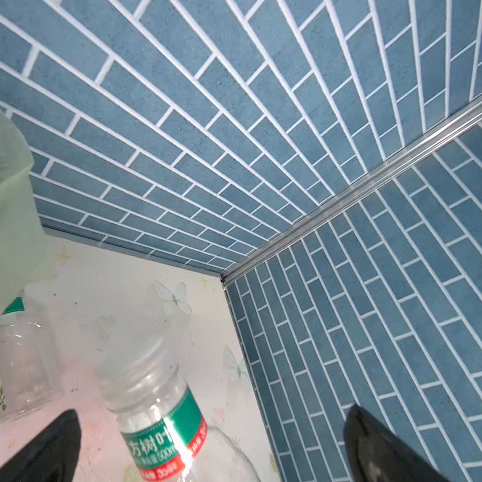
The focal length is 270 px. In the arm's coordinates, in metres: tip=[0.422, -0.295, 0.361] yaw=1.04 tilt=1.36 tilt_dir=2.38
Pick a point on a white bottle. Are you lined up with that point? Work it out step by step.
White bottle: at (179, 450)
Spot straight below the gripper: left of the picture
Offset right in the picture ≈ 0.028 m
Offset up in the picture ≈ 0.004 m
Picture right, in the arm's axes = (cos(yaw), sin(yaw)) = (cos(1.04), sin(1.04)) = (0.506, 0.862)
Picture up, in the arm's axes = (-sin(yaw), cos(yaw)) = (-0.862, 0.506)
Move = offset right × picture right + offset up × picture up = 0.028 × (0.506, 0.862) + 0.004 × (-0.862, 0.506) = (0.011, 0.026) m
Goal = tip + move = (0.422, -0.295) + (0.011, 0.026) = (0.433, -0.269) m
Length of the move = √(0.011² + 0.026²) = 0.028 m
Lined up (within 0.02 m)? 0.028 ≥ 0.02, so no
